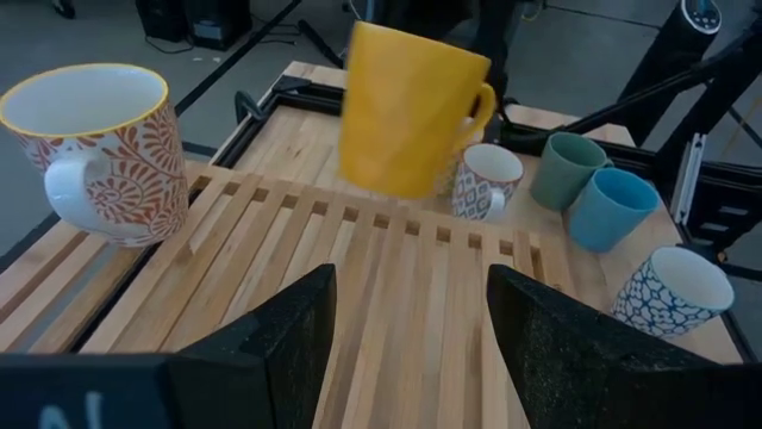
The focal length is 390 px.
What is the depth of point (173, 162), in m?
0.258
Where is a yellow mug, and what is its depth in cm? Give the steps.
Location: (405, 107)
Endpoints: (393, 195), (431, 39)
Apparent span = sqrt((431 - 393)**2 + (195 - 39)**2) = 161 px
Actual span ~ 9.5 cm
Distance = focal length * actual span / apparent span = 390 * 9.5 / 161 = 23.0 cm
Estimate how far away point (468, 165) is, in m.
0.508
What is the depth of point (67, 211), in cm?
20.0
